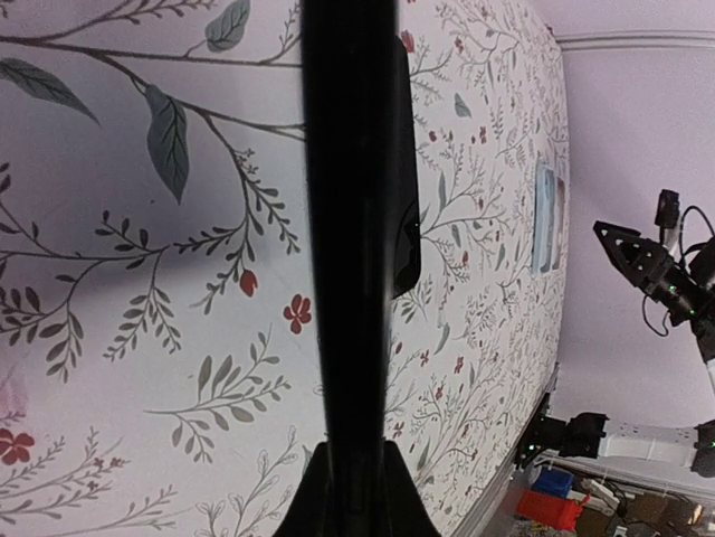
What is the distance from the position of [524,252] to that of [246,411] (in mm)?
388

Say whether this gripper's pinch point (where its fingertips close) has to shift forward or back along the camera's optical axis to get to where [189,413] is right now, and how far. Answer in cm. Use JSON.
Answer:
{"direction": "forward", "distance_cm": 3.5}

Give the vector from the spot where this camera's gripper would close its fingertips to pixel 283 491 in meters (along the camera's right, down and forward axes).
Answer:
(-0.037, 0.065, 0.076)

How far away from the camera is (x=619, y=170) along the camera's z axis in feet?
2.08

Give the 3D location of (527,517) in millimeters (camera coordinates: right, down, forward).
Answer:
(472, 689, 802)

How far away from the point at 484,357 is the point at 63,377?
1.169 feet

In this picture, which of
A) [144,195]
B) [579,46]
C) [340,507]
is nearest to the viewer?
[340,507]

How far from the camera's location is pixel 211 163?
127 millimetres

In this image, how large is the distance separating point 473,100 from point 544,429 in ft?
2.09

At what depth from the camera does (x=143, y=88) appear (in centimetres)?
10.3

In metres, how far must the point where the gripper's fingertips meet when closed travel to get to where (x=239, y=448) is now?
0.08

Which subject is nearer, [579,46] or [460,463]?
[460,463]

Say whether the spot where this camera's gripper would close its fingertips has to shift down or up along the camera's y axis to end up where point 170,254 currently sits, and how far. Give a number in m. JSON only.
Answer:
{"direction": "up", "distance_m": 0.055}

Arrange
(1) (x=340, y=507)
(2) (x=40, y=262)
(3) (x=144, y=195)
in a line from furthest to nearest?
(3) (x=144, y=195), (2) (x=40, y=262), (1) (x=340, y=507)

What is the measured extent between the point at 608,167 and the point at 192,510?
2.759ft

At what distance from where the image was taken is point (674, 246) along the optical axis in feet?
1.31

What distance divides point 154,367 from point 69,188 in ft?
0.22

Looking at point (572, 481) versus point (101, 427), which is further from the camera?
point (572, 481)

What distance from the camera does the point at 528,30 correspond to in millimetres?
424

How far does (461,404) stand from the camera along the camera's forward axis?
33.3cm

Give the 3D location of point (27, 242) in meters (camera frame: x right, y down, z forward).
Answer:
(-0.094, -0.006, 0.082)

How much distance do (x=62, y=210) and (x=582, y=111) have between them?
848 millimetres

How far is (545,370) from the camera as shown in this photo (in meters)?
0.68

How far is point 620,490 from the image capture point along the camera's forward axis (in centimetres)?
70.7

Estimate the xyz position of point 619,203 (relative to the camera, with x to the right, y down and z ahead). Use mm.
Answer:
(544, -123, 646)

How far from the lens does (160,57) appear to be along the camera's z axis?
10.4 centimetres

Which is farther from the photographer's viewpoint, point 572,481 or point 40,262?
point 572,481
